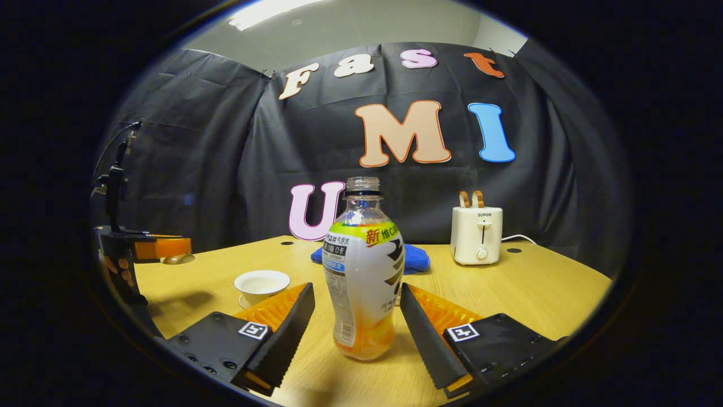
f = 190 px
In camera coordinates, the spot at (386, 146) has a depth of 63.3 centimeters.
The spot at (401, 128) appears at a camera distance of 60.0 centimeters.
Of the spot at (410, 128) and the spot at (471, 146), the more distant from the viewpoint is the spot at (410, 128).
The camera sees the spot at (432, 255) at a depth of 46.7 centimeters.
